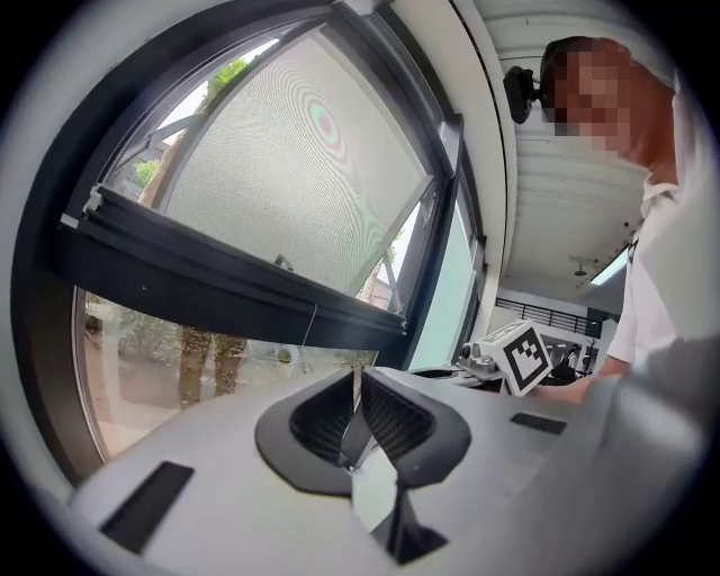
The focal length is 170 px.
(1) What's the distance from my viewpoint to the roller blind at (303, 156)?
Solution: 17.5 inches
(2) By how much does the camera's distance to the spot at (323, 317) exceed its distance to the spot at (223, 322)?
Solution: 4.9 inches
(3) Tell me if the spot at (496, 365) is nearer to the camera than 3.1 inches.
Solution: No
